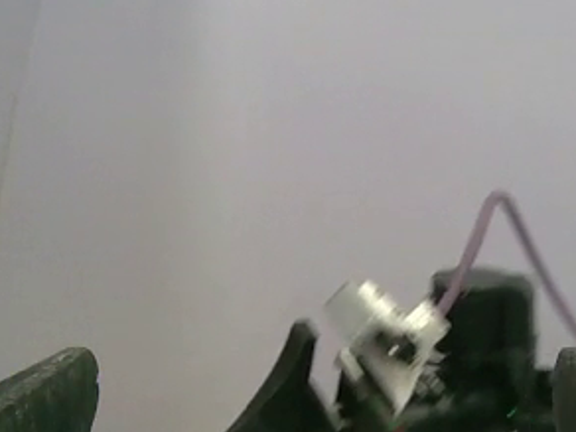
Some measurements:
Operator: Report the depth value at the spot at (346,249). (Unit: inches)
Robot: ~33.7 in.
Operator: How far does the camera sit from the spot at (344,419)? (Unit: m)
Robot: ~0.497 m.
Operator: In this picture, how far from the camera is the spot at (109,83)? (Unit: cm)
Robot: ~93.7 cm.
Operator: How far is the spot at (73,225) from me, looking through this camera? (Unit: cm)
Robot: ~99.6 cm.
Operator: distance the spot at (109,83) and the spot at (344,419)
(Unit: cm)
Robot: ~58.1 cm.
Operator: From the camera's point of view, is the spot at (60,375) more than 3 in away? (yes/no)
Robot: Yes.
